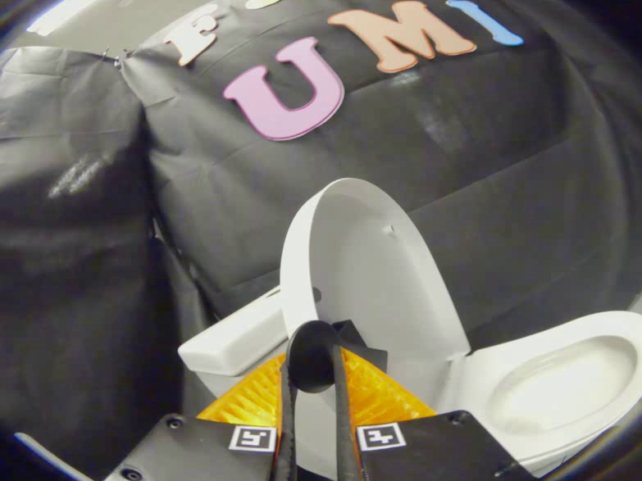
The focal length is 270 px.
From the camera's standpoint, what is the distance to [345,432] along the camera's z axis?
0.206 ft

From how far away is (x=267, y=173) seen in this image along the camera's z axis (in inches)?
24.98

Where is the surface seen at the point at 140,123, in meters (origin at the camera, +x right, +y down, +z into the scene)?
(-0.560, -0.428, 0.620)

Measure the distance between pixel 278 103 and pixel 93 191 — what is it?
0.51m

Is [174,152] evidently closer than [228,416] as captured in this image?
No

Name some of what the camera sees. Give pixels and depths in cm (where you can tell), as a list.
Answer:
- black cloth wall (488, 156): 53.2 cm
- toilet lid (364, 273)
- white cistern (238, 338)
- seat (578, 353)
- bowl (561, 392)

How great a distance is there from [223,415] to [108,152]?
76.4cm

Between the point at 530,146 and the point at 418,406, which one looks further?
the point at 530,146

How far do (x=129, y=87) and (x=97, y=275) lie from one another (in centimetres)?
74.7

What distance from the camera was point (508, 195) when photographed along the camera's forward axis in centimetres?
53.9

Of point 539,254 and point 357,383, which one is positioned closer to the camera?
point 357,383

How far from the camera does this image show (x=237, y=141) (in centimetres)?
62.9

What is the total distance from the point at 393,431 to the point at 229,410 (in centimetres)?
5.9

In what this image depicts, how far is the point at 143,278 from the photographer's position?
520 millimetres

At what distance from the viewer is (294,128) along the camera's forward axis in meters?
0.60

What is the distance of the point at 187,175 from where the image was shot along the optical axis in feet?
2.17

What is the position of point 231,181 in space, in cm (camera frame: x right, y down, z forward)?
(-22.9, -17.6, 65.0)

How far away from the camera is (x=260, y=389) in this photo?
9.2 centimetres
